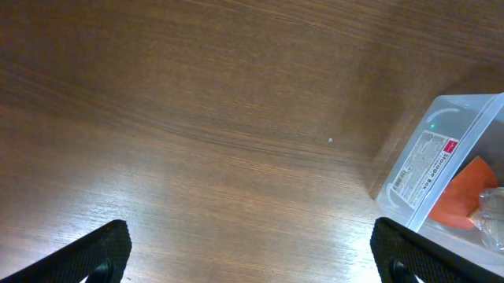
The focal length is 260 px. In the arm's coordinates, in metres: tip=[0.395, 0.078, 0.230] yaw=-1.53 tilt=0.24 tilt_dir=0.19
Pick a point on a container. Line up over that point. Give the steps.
Container: at (459, 132)
Where the gripper would land: (259, 128)
Gap right in the image ≈ 0.195 m
Gap up in the image ≈ 0.011 m
Image right, in the arm's axes = (cos(yaw), sin(yaw)) = (cos(-1.53), sin(-1.53)) = (0.041, -0.999)
Image up, in the arm's axes = (-sin(yaw), cos(yaw)) = (0.999, 0.041)
Move = gap right · image right + gap up · image up = 0.195 · (0.041, -0.999) + 0.011 · (0.999, 0.041) = (0.019, -0.194) m
Target = tip + move = (0.395, 0.078) + (0.019, -0.194) = (0.414, -0.116) m
Length of the move = √(0.019² + (-0.194)²) = 0.195 m
Lined up to begin with (within 0.02 m)? 0.195 ≥ 0.02, so no
